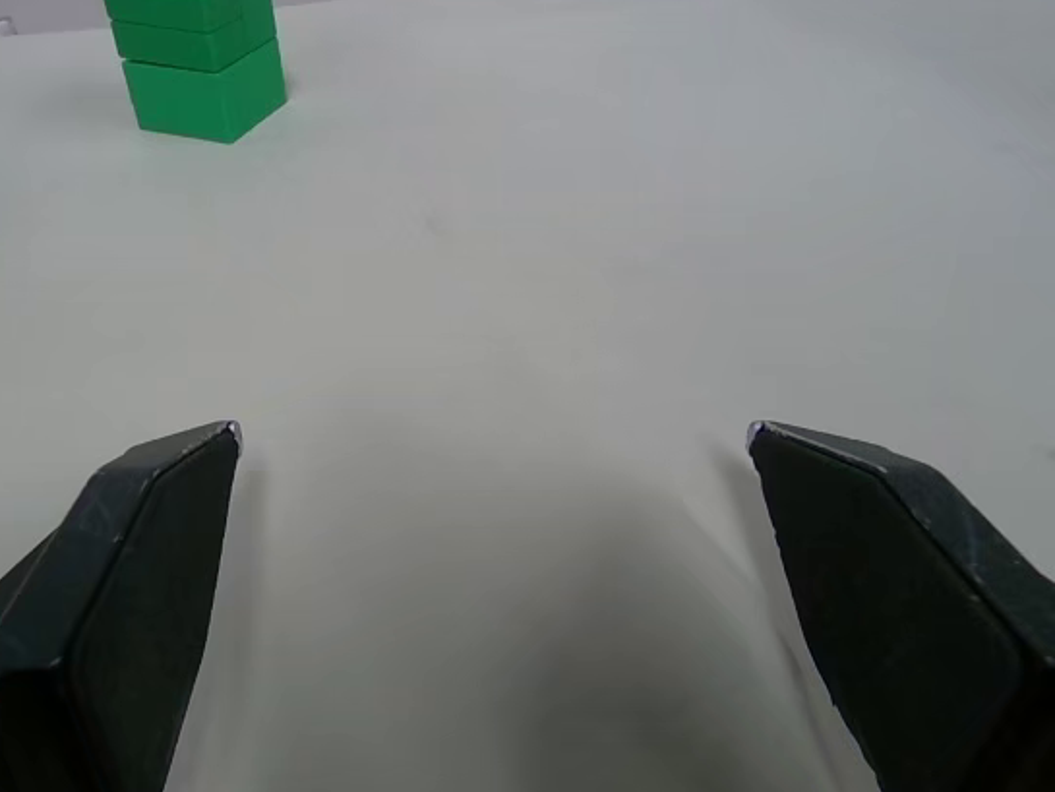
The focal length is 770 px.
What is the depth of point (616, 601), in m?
0.10
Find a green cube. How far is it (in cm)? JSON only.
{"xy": [213, 107], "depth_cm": 20.4}
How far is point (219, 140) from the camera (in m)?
0.21
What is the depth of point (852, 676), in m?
0.08
